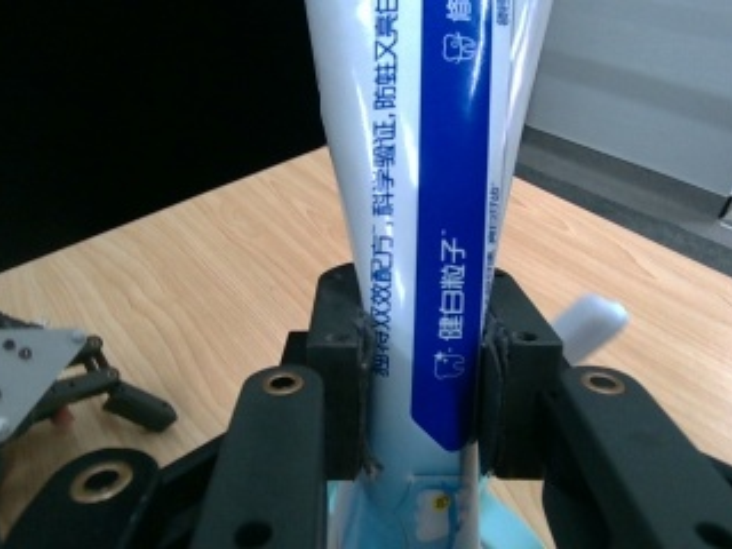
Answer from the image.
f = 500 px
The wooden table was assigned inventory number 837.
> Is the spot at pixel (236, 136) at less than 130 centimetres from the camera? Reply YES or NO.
YES
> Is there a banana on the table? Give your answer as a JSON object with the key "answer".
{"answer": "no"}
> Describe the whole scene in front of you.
My black gripper is holding a white and blue tube with Chinese writing over a light wood-grained table. Something light blue is below the tube, a rounded white object sticks out behind the right finger, and part of another gripper is visible at the left. The background is black on the left and grey on the right.
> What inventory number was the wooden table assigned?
Number 837
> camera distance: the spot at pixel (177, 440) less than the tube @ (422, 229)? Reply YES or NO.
NO
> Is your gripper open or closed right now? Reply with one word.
Closed
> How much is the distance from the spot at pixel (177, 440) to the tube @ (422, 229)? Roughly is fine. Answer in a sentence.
Measured point to point, the spot at pixel (177, 440) and the tube @ (422, 229) are 29 centimetres apart.
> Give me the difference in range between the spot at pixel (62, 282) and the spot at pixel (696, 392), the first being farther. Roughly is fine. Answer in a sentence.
Seen from the camera, the spot at pixel (62, 282) lies further off than the spot at pixel (696, 392) by about 11 centimetres.
